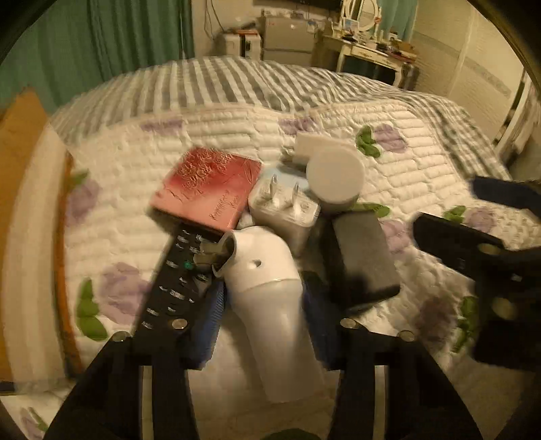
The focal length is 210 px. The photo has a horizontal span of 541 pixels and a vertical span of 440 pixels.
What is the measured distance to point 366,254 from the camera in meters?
0.119

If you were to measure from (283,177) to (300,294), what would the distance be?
3.89 inches

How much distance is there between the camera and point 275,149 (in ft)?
0.607

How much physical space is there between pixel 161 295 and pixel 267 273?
6.9cm

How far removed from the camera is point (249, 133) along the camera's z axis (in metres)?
0.179

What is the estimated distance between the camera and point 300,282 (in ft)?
0.358

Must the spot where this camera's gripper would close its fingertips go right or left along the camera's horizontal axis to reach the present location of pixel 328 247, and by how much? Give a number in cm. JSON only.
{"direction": "right", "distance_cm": 4.6}

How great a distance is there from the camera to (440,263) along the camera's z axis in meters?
0.132

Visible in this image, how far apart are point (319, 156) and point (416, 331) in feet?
0.478

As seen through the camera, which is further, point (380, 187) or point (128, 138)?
point (380, 187)

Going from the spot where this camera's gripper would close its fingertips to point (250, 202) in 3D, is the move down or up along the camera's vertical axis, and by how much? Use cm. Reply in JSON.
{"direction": "up", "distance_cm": 5.2}

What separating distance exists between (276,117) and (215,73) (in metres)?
0.130

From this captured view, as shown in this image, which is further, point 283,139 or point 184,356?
point 283,139

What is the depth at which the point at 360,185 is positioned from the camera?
0.352 feet

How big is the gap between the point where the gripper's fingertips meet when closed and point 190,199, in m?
0.076

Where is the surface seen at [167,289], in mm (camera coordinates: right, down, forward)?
(-59, 36, 118)

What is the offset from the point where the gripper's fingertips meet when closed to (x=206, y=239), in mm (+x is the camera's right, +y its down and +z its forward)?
(-37, -30, 4)

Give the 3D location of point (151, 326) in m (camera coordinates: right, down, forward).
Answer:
(-0.068, 0.057, 0.105)

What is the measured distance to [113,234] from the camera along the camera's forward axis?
0.424 feet

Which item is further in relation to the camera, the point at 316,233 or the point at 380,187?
the point at 380,187

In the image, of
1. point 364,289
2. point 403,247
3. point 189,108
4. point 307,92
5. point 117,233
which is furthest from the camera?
point 307,92

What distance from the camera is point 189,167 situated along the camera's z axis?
0.497ft

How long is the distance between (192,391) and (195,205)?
12.1 cm

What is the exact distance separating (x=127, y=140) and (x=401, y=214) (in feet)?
0.880

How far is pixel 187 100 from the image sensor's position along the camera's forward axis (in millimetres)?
183

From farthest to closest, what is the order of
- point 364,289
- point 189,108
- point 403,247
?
point 189,108 → point 403,247 → point 364,289

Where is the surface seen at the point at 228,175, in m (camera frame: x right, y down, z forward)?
(-0.025, -0.042, 0.150)
